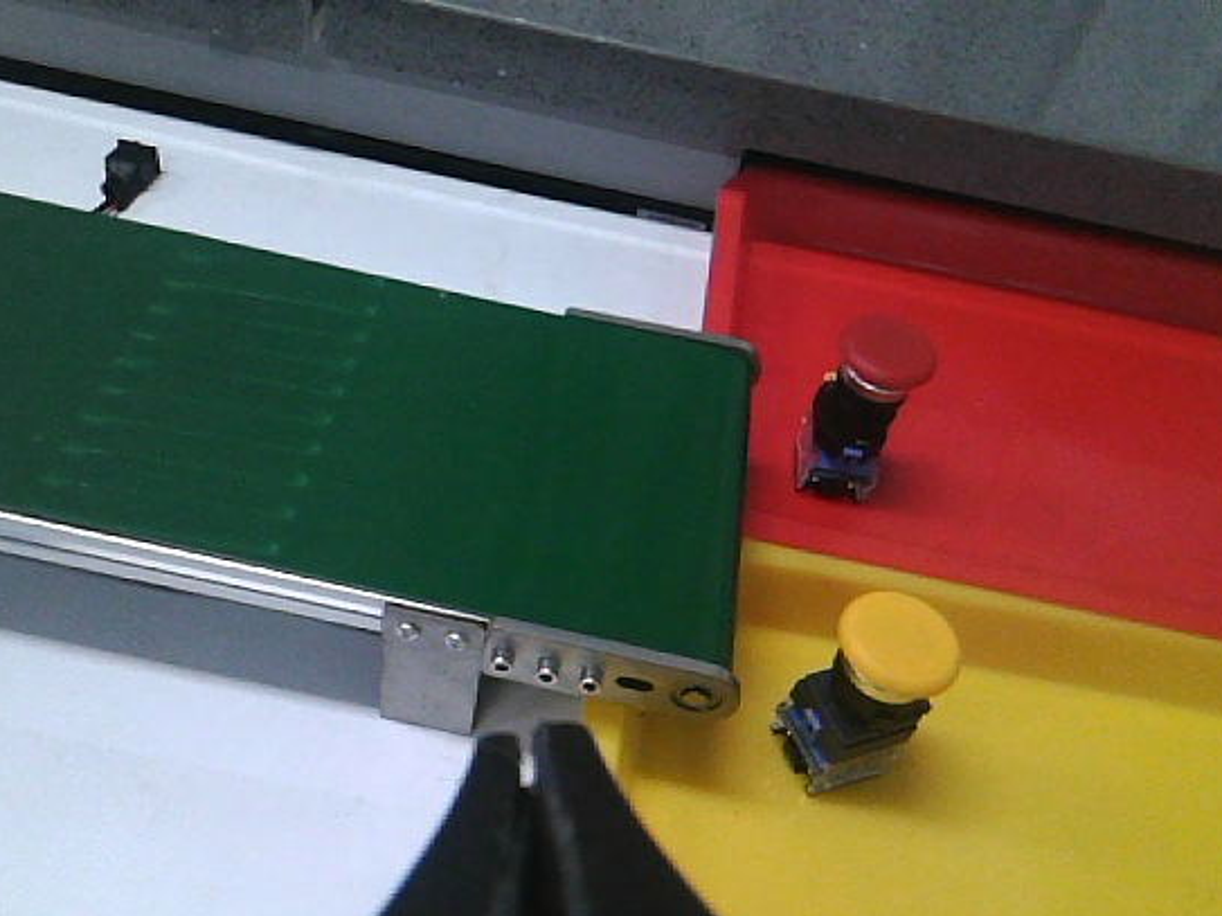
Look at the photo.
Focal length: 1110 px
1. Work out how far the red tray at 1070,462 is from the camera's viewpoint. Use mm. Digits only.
512
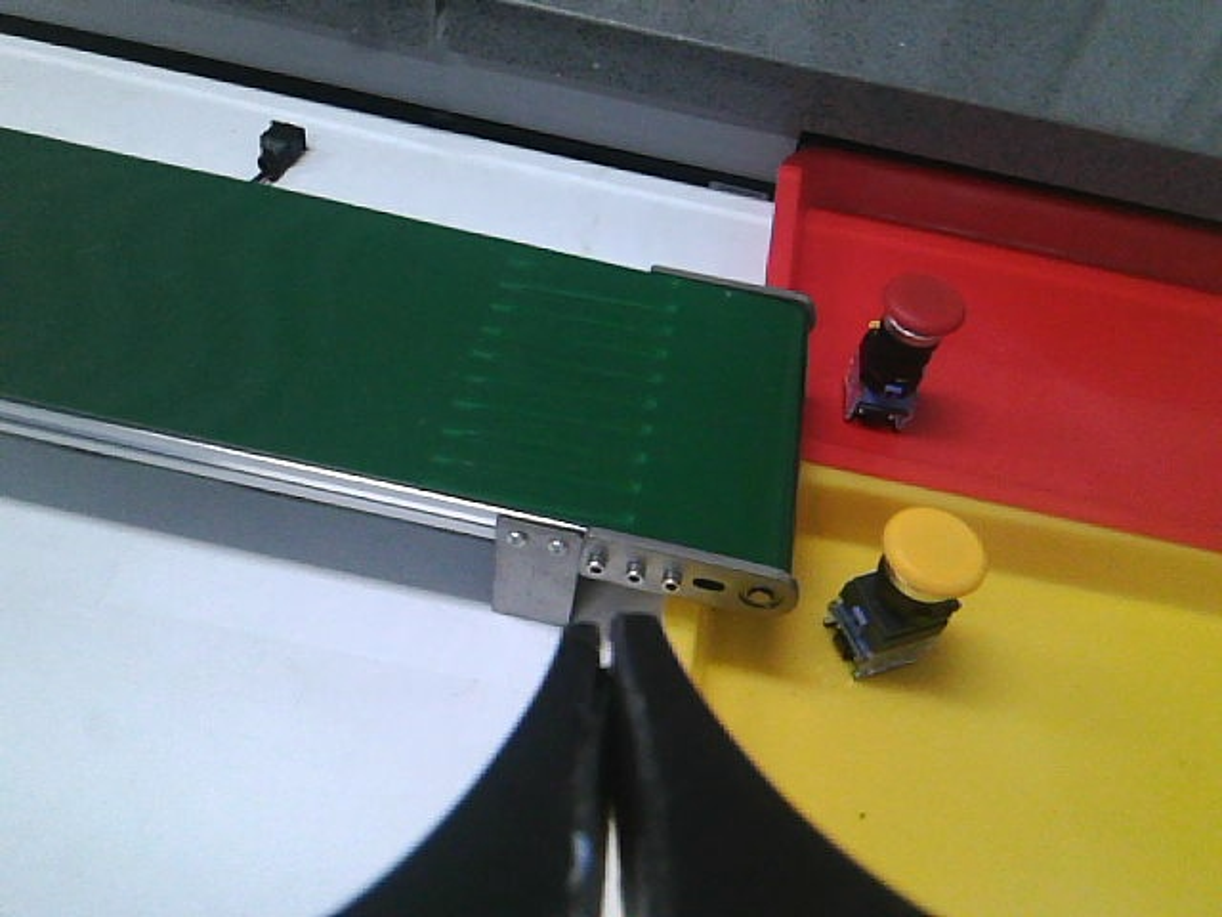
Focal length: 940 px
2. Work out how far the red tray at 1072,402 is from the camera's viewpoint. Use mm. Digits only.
510
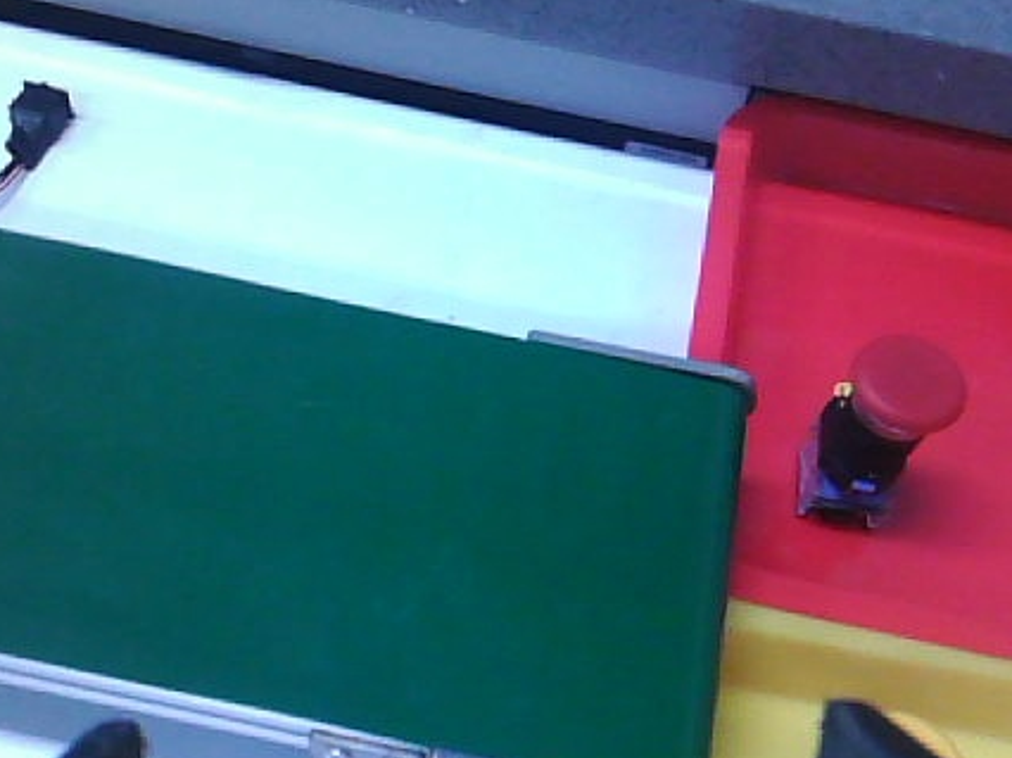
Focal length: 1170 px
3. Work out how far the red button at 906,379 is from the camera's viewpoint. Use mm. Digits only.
387
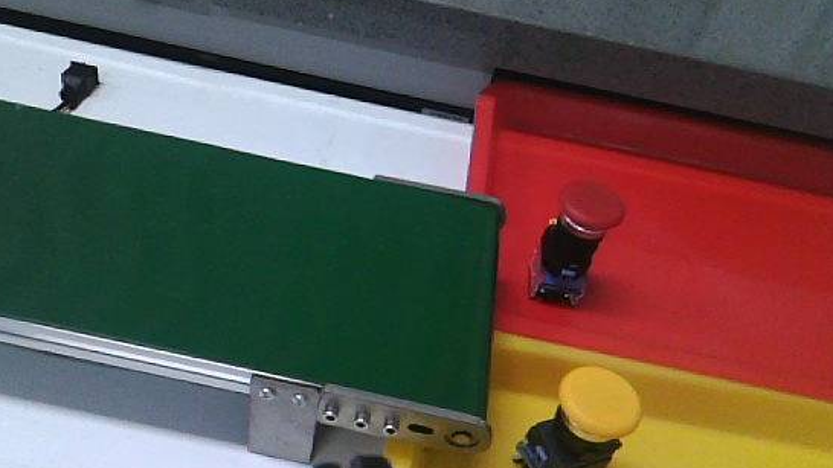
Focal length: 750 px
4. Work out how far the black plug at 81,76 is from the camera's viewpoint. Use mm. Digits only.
561
